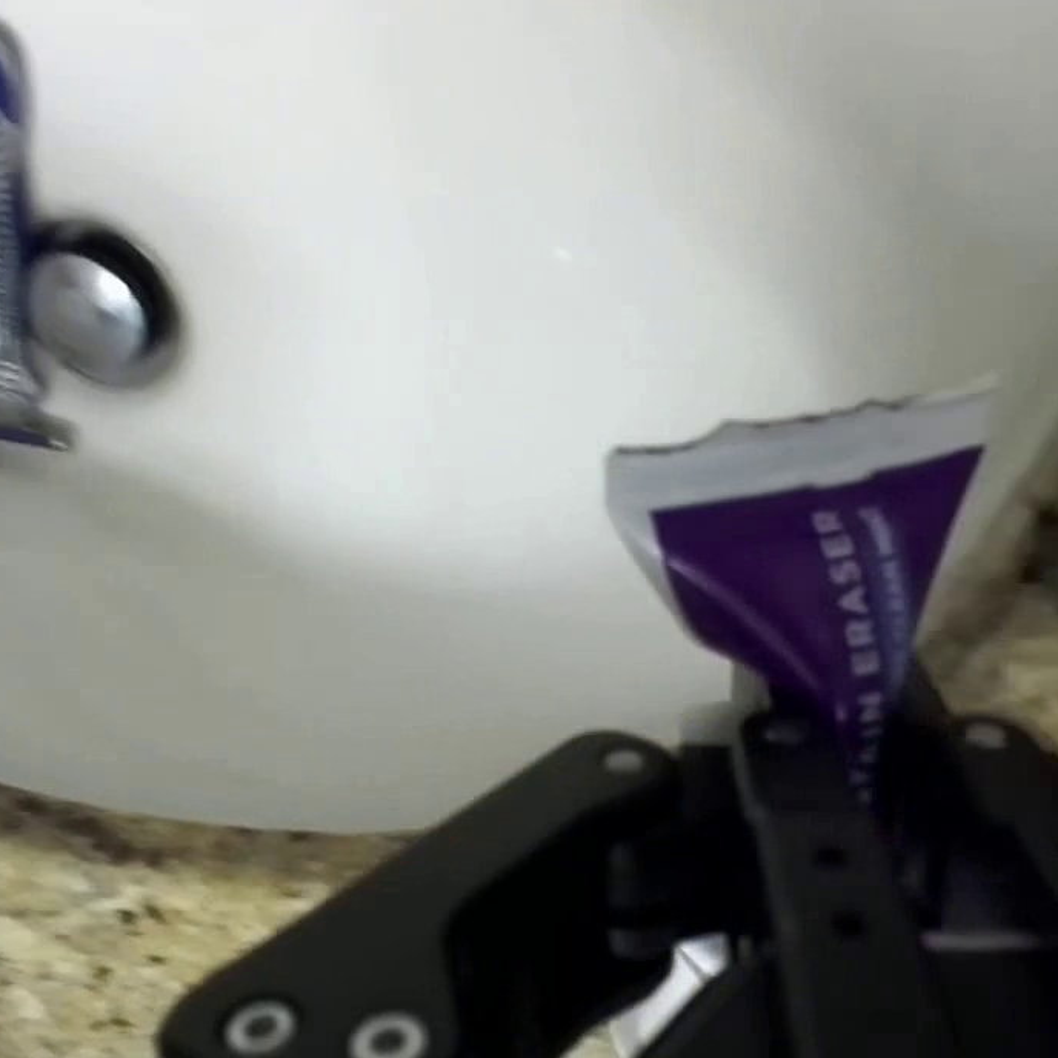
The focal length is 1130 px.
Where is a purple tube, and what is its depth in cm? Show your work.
Location: (820, 569)
Opposite edges: (607, 482), (925, 591)
Size in pixels = sqrt((925 - 607)**2 + (591 - 482)**2) = 336 px
True size ~ 3.9 cm
Distance from the camera = focal length * true size / size in pixels = 1130 * 3.9 / 336 = 13.1 cm
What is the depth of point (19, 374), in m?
0.336
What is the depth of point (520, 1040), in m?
0.104
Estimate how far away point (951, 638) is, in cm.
17.7
